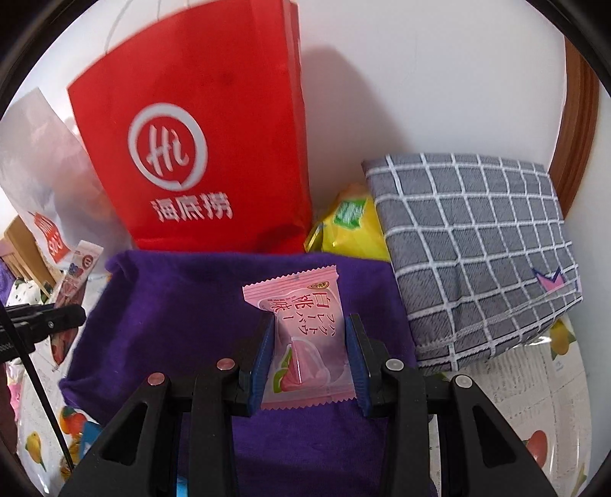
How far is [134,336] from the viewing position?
0.202 m

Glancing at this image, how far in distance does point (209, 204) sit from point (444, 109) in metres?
0.300

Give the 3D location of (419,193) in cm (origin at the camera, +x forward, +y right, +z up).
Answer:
(22.6, 11.7, 7.1)

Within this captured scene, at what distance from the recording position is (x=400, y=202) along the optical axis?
22.1 cm

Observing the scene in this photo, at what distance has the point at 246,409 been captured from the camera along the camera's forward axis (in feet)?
0.197

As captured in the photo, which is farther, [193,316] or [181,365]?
[193,316]

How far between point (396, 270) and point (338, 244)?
6.3 cm

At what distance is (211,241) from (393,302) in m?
0.189

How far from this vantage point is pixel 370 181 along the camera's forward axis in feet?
0.781

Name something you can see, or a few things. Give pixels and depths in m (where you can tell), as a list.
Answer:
- square pink peach candy packet (301, 337): 0.105 m
- yellow snack pack (351, 226): 0.233 m
- purple cloth (172, 306): 0.228 m
- snack stick (79, 274)

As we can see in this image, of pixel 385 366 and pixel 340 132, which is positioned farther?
pixel 340 132

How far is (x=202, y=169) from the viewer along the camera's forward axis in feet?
0.566

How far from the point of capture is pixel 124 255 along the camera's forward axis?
9.37 inches

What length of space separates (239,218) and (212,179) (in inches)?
1.80

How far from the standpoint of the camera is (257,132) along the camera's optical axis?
0.152 metres

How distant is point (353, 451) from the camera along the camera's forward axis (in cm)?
12.8

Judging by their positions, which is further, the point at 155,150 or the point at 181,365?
the point at 181,365

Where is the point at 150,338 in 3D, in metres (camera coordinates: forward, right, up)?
(0.202, -0.173, -0.084)
